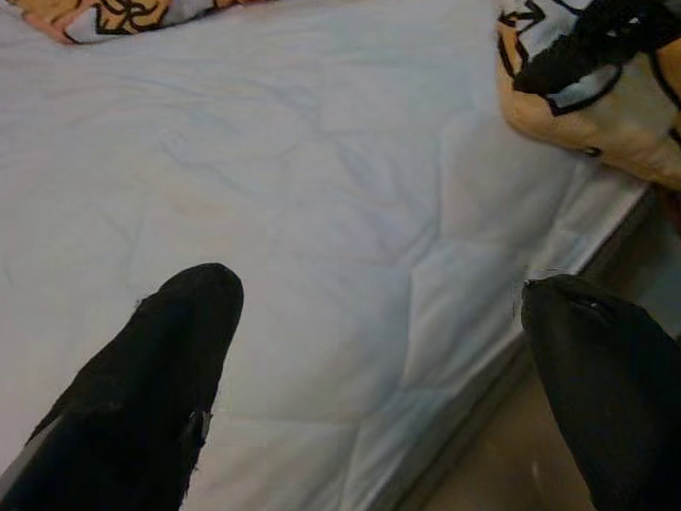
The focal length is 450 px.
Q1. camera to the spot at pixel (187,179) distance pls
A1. About 378 millimeters from the camera.

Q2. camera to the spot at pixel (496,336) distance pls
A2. About 365 millimeters from the camera.

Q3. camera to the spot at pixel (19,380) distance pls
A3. About 313 millimeters from the camera.

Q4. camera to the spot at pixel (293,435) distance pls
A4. About 289 millimeters from the camera.

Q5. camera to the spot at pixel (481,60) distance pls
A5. About 371 millimeters from the camera.

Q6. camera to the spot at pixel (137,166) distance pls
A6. About 398 millimeters from the camera.

